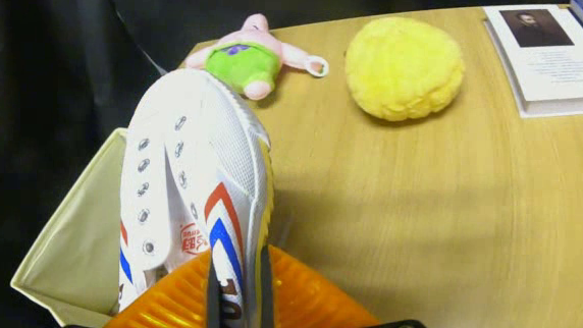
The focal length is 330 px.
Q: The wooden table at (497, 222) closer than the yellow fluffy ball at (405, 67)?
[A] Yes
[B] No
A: A
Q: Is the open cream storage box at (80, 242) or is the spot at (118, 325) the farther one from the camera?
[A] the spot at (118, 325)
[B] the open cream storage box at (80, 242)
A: B
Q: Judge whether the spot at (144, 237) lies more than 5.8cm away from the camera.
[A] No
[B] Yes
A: B
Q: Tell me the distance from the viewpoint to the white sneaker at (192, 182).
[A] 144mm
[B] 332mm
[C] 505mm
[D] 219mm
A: A
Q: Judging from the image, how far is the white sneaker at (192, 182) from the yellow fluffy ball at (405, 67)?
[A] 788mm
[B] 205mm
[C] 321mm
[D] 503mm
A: C
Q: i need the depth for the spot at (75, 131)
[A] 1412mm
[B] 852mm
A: B
